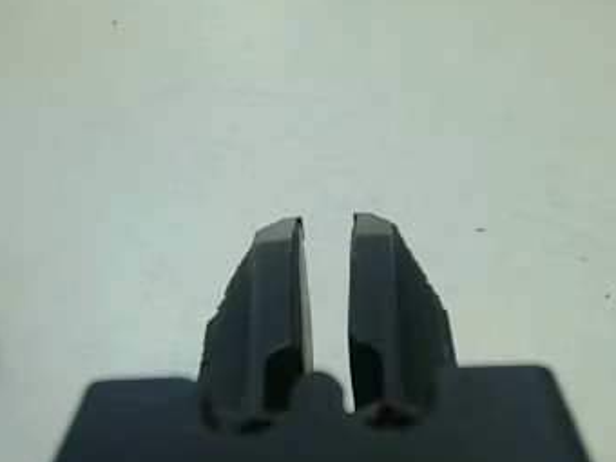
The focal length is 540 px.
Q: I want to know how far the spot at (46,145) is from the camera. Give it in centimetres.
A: about 22.9cm
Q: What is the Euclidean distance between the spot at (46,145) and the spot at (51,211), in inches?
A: about 1.7in
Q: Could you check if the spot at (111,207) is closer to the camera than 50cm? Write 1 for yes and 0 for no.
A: 1
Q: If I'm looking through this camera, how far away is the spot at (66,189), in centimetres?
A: about 20.9cm
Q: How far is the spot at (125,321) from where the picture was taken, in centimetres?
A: about 16.6cm
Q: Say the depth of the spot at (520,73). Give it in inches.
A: about 11.6in
